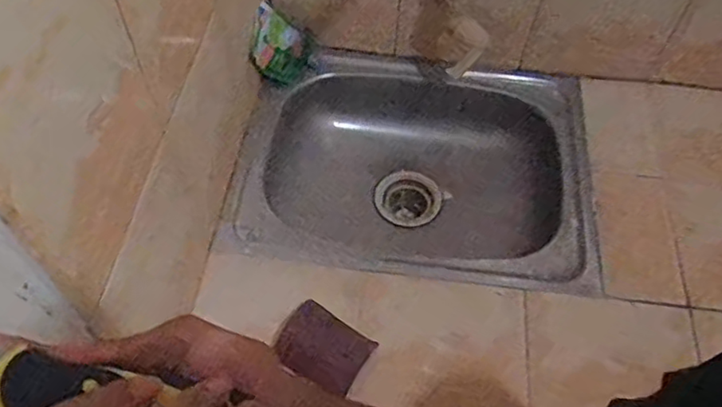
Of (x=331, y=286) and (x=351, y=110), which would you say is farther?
(x=351, y=110)

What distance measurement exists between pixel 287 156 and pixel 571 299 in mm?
494

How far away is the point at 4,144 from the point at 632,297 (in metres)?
0.688

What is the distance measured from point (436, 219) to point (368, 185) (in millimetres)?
125

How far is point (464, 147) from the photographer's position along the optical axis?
3.234 feet

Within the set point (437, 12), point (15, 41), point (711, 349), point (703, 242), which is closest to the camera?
point (15, 41)

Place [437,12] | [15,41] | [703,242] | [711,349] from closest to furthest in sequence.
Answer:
[15,41]
[711,349]
[703,242]
[437,12]

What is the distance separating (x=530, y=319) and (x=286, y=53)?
20.87 inches

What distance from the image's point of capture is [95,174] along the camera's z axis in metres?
0.475

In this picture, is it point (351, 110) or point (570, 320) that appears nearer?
point (570, 320)

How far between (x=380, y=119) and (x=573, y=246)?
0.372m

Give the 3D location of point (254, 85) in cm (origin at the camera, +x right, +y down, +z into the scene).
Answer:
(-16.4, -18.1, 95.6)

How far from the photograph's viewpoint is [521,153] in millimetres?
964

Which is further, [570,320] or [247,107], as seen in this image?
[247,107]

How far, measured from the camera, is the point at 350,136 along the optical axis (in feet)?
3.334

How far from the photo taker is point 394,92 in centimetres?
99.0

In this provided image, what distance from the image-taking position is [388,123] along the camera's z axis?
3.274ft

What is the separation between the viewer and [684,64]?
928 mm

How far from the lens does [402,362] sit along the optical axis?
710 mm

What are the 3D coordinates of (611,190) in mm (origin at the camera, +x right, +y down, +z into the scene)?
(333, -17, 824)

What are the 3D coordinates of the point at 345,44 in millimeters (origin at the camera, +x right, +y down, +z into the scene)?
(-25, -252, 985)

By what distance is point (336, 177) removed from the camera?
1.027 meters

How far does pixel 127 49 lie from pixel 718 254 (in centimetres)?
72.8
